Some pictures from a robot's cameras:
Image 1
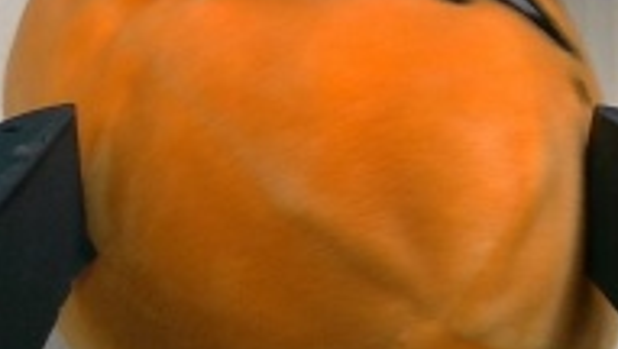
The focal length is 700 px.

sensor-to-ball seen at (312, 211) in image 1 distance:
3.5 inches
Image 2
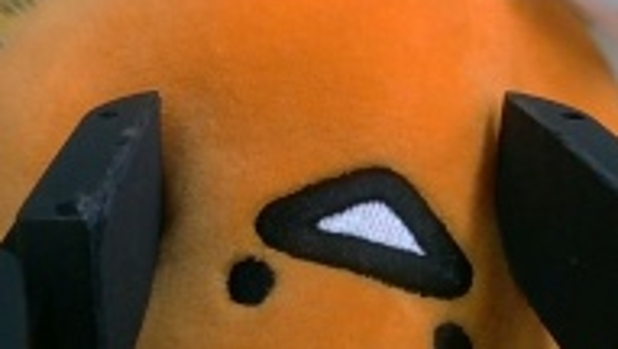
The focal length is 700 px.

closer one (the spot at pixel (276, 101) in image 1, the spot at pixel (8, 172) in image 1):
the spot at pixel (8, 172) in image 1
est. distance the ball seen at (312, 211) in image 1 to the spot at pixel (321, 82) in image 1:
0.7 inches
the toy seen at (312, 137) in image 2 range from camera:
3.8 inches
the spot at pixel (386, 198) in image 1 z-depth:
3.5 inches
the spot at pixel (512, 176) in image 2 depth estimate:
3.8 inches
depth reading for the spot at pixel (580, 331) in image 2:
3.3 inches
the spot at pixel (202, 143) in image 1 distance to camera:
3.7 inches
